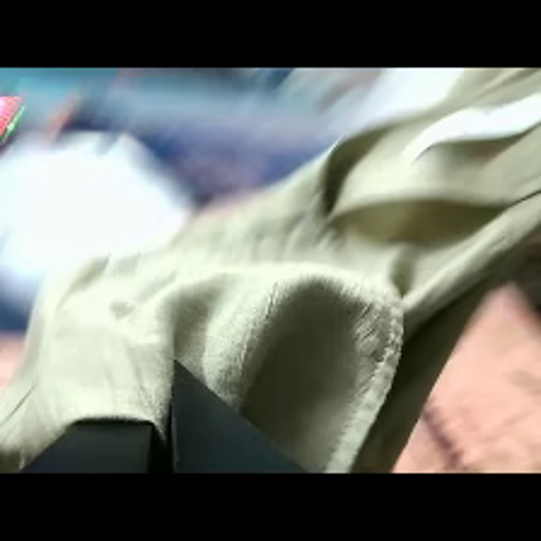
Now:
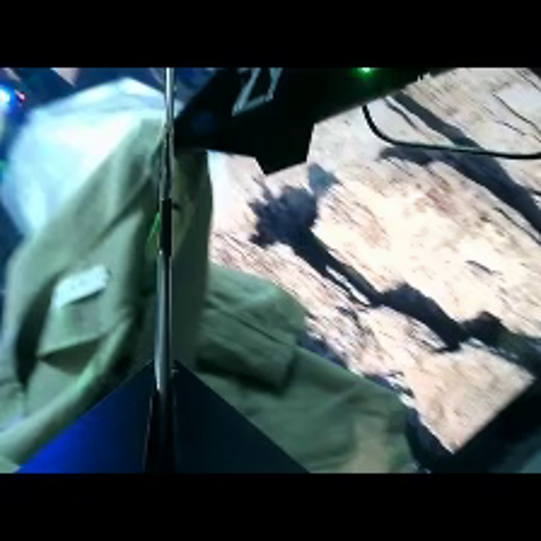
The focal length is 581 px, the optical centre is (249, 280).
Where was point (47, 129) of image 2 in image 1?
[31, 171]
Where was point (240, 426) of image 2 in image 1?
on the gripper
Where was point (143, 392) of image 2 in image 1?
on the gripper
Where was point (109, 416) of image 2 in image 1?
on the gripper
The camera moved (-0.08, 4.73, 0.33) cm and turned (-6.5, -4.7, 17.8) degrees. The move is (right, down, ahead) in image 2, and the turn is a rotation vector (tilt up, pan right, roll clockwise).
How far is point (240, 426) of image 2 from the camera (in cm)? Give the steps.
Same point in image 1: it moves with the camera, so can't triangulate
Depth ≈ 11.8 cm
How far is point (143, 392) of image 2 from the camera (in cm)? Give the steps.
Same point in image 1: it moves with the camera, so can't triangulate
Depth ≈ 13.4 cm
